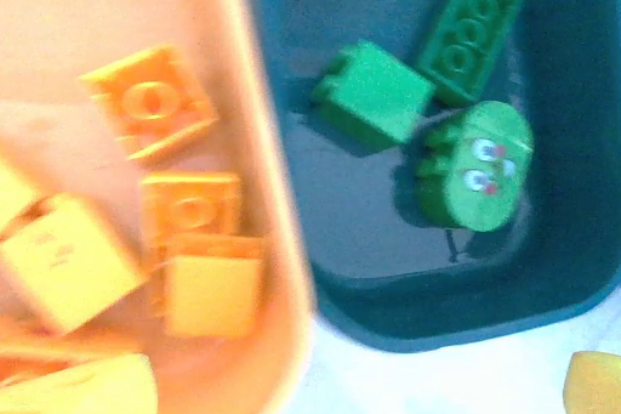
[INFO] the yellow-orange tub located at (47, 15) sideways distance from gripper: 12.8 centimeters to the left.
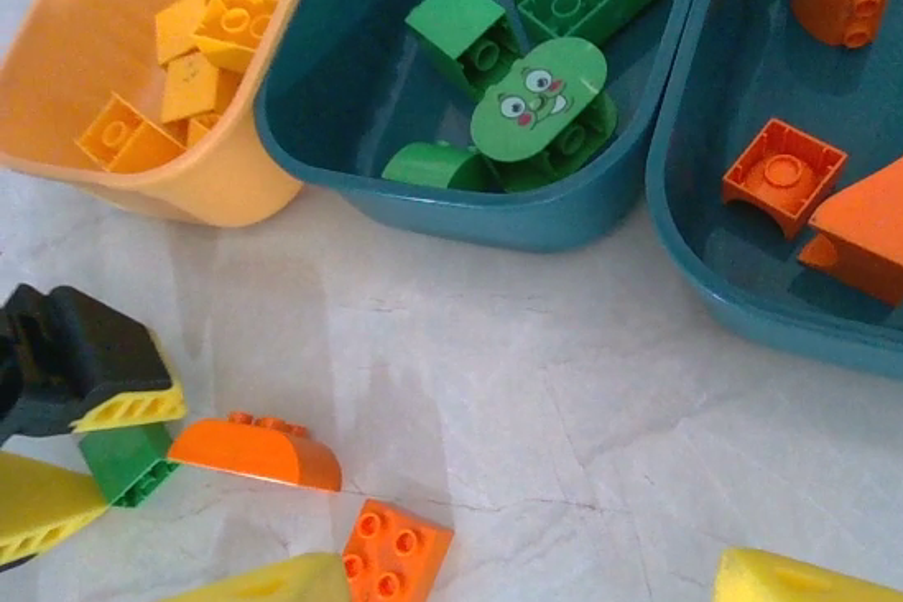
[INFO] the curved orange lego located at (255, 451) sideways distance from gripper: 10.4 centimeters to the left.
